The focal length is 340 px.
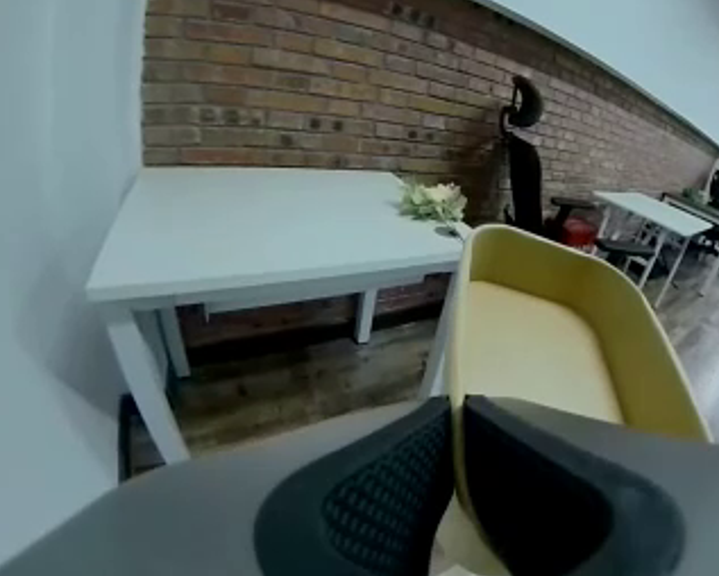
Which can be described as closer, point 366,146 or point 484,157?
point 366,146

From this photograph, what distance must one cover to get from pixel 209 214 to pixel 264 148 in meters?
0.391

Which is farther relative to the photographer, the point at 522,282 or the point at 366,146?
the point at 366,146

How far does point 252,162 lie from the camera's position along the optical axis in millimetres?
1024

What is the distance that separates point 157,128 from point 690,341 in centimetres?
295.5

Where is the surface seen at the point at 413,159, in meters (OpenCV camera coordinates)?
(0.193, -0.483, 1.220)

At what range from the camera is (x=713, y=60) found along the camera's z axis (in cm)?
140.7

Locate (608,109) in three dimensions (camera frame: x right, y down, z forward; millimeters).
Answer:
(1414, -1022, 1458)

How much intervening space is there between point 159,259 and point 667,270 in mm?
3568

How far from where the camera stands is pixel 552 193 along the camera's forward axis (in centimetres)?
164.2

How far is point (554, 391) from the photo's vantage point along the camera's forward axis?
15.3 cm

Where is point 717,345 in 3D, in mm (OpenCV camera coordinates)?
(2405, 525, 1574)

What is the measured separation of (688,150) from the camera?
216.1 cm

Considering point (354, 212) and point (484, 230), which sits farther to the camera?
point (354, 212)

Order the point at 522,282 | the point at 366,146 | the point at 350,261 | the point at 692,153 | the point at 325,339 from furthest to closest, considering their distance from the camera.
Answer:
the point at 692,153
the point at 325,339
the point at 366,146
the point at 350,261
the point at 522,282

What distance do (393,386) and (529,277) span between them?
1232 millimetres

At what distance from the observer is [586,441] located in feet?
0.238

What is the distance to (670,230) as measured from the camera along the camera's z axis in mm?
1250

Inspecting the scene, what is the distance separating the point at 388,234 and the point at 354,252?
4.95 inches

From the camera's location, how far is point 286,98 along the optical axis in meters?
0.952

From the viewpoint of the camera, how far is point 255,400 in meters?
1.240

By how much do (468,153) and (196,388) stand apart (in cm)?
138.7

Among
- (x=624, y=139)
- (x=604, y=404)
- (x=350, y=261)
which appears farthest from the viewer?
(x=624, y=139)
